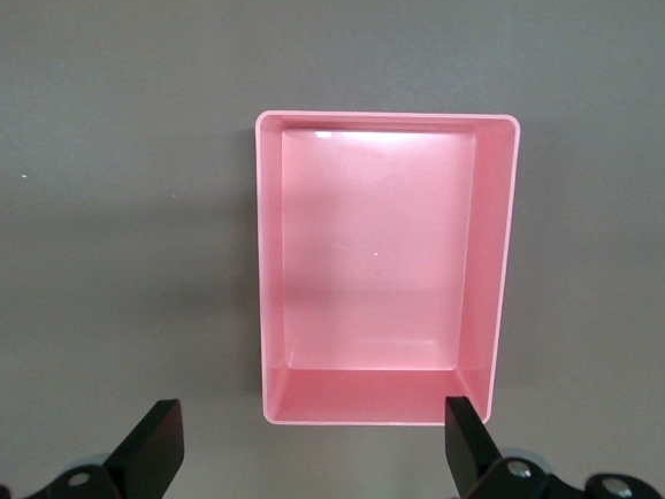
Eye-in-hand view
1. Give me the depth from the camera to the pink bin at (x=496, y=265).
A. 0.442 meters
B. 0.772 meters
A.
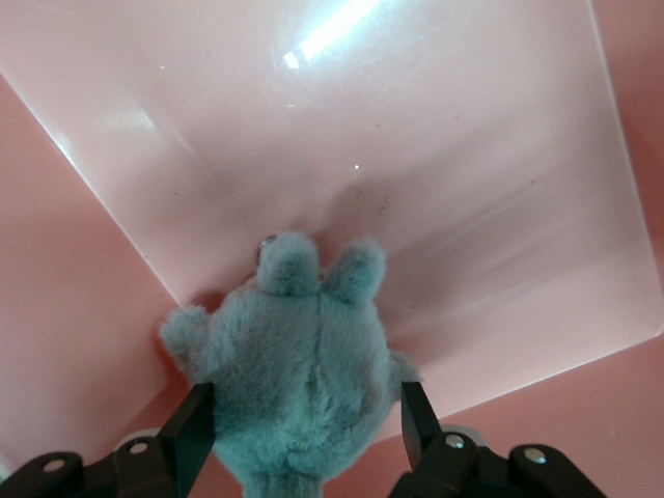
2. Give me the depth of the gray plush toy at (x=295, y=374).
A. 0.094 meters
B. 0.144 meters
B.
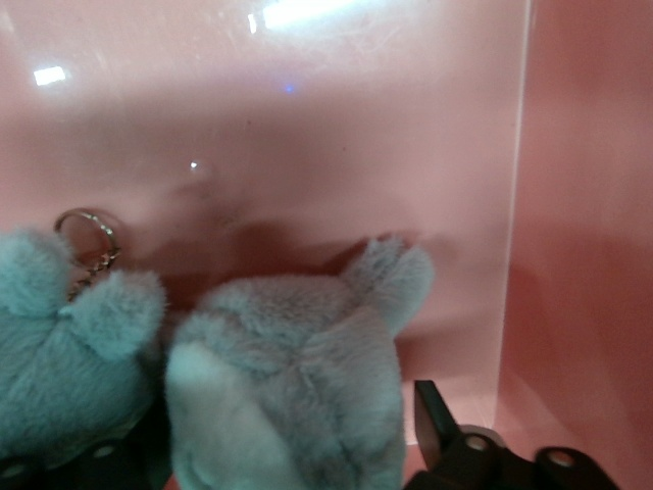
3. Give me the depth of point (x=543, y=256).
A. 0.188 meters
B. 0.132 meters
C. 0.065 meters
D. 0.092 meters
B.
